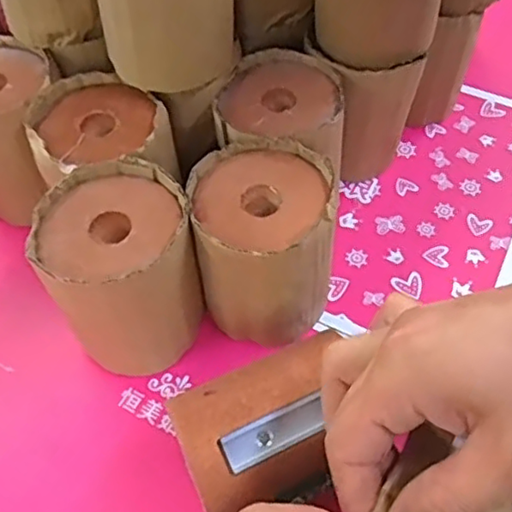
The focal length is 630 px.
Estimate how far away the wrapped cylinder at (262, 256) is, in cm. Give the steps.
Endpoints: (265, 140), (265, 346)
Physical size ≈ 13.0 cm
Apparent size = 346 − 140 = 206 px
Depth = focal length × physical size / apparent size = 630 × 13.0 / 206 = 39.8 cm
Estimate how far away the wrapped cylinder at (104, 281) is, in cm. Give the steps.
Endpoints: (125, 159), (127, 376)
Physical size ≈ 13.2 cm
Apparent size = √((127 − 125)² + (376 − 159)²) = 217 px
Depth = focal length × physical size / apparent size = 630 × 13.2 / 217 = 38.3 cm
